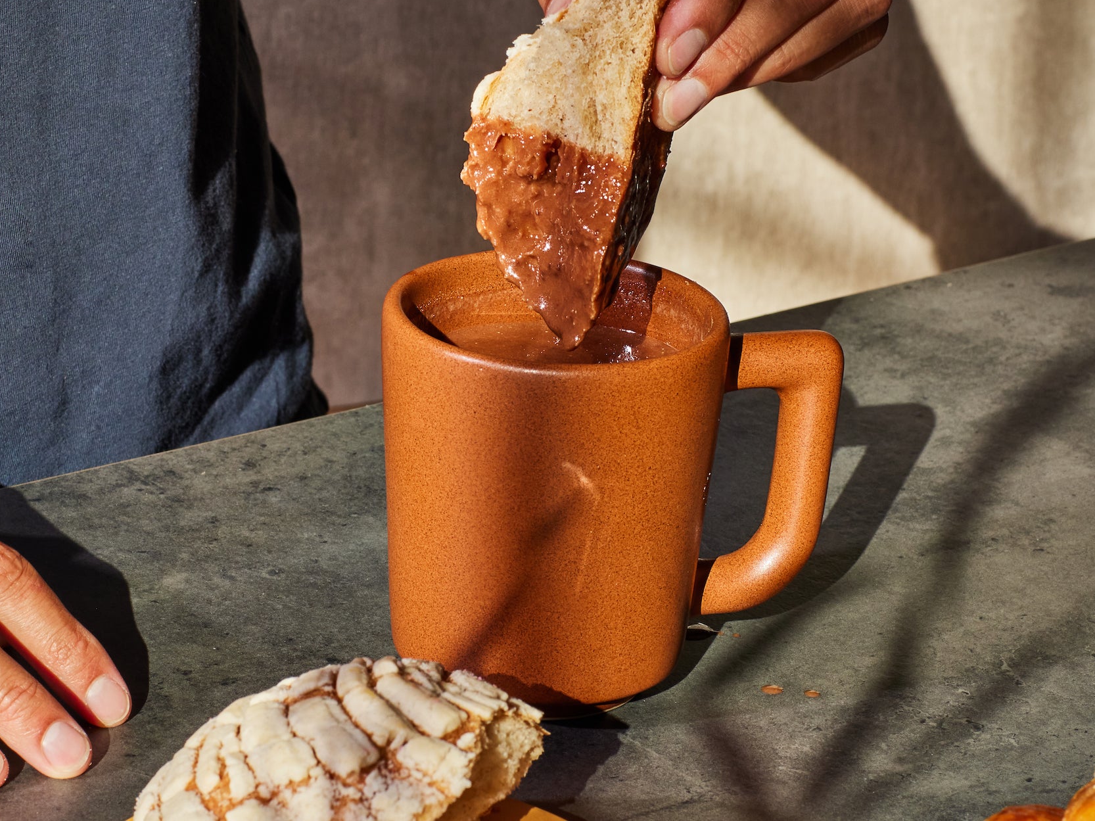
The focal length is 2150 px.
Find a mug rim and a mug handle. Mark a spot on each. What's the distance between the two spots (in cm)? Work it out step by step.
Mug rim: at (553, 366), depth ≈ 50.9 cm
Mug handle: at (791, 467), depth ≈ 55.2 cm
Gap in the image plane ≈ 6.8 cm
Depth gap = 55.2 − 50.9 = 4.3 cm
Distance = √(gap in the image plane² + depth gap²) = √(6.8² + 4.3²) = 8.0 cm
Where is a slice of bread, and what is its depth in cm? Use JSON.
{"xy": [577, 132], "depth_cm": 57.5}
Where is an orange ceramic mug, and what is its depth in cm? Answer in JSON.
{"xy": [582, 482], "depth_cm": 51.7}
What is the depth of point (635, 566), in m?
0.529
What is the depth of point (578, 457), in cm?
51.4
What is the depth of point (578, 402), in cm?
51.0
